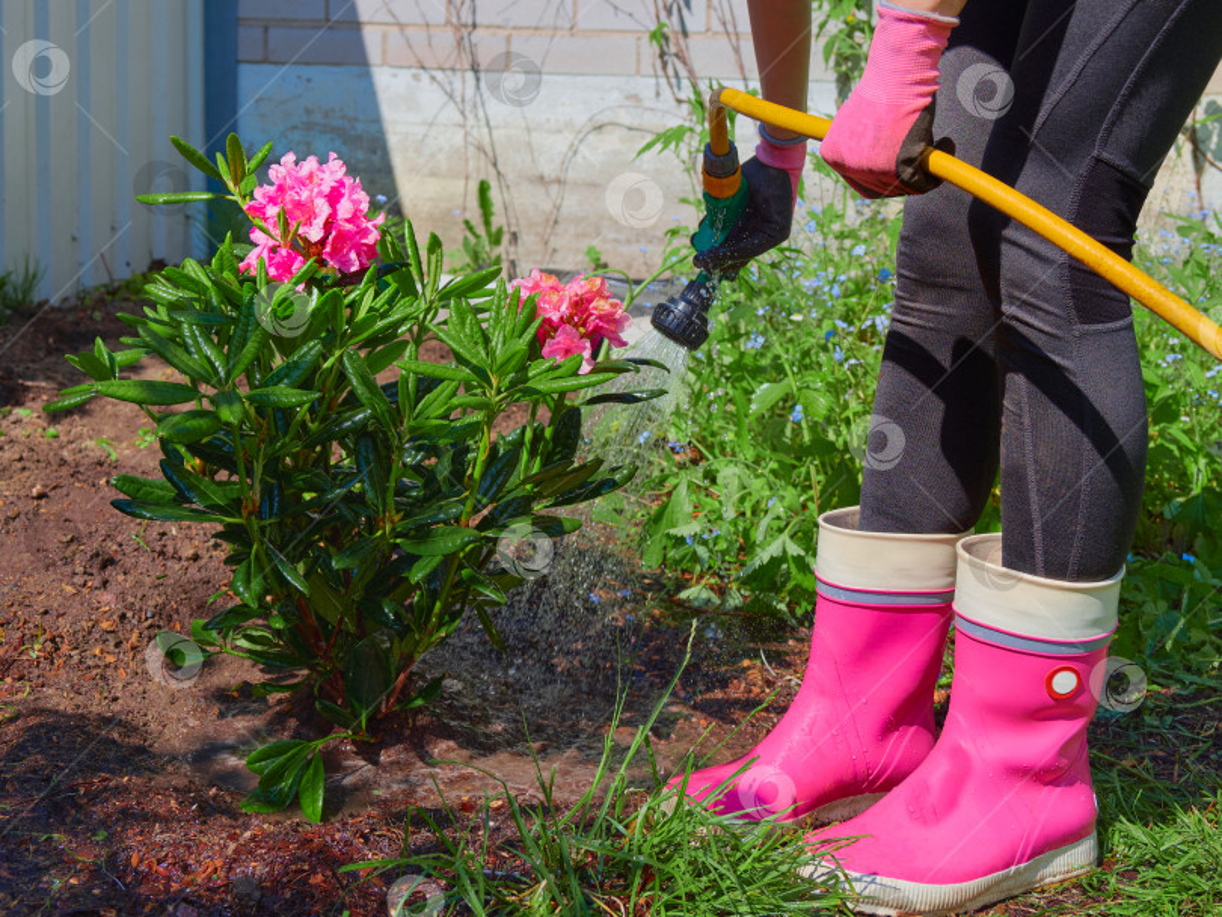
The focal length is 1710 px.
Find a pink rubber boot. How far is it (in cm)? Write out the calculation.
Location: (851, 682)
Opposite edges: (785, 821), (924, 537)
Size in the image = √((924 − 785)² + (821 − 537)²) = 316 px
Real size ≈ 24.7 cm
Depth = focal length × real size / size in the image = 1710 × 24.7 / 316 = 133.7 cm
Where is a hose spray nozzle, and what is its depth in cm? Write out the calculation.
Location: (708, 236)
Opposite edges: (684, 344), (723, 106)
Size in the image = √((723 − 684)² + (344 − 106)²) = 241 px
Real size ≈ 20.3 cm
Depth = focal length × real size / size in the image = 1710 × 20.3 / 241 = 144.0 cm
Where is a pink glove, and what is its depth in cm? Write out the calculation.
Location: (783, 157)
Opposite edges: (759, 125), (801, 178)
Size in the image = √((801 − 759)² + (178 − 125)²) = 68 px
Real size ≈ 5.7 cm
Depth = focal length × real size / size in the image = 1710 × 5.7 / 68 = 143.3 cm
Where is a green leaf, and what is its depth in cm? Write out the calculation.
Location: (148, 391)
Opposite edges: (98, 388), (199, 394)
Size in the image = √((199 − 98)² + (394 − 388)²) = 101 px
Real size ≈ 6.9 cm
Depth = focal length × real size / size in the image = 1710 × 6.9 / 101 = 116.8 cm
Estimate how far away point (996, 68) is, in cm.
123.8
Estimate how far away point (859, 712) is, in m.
1.350
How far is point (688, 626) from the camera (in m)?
1.725
